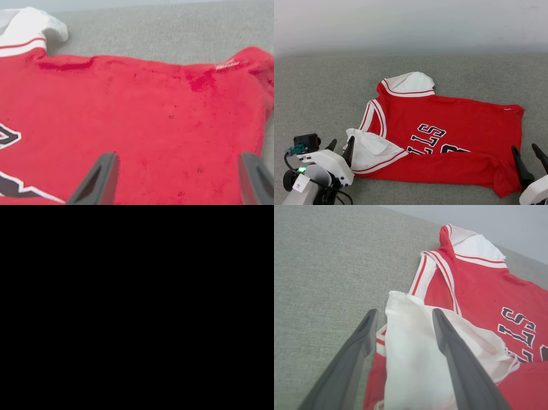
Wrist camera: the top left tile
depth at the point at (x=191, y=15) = 37.6 cm.
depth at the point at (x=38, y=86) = 29.9 cm.
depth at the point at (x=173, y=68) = 26.9 cm.
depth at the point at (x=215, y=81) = 22.9 cm.
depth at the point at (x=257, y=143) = 17.9 cm.
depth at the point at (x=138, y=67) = 28.2 cm.
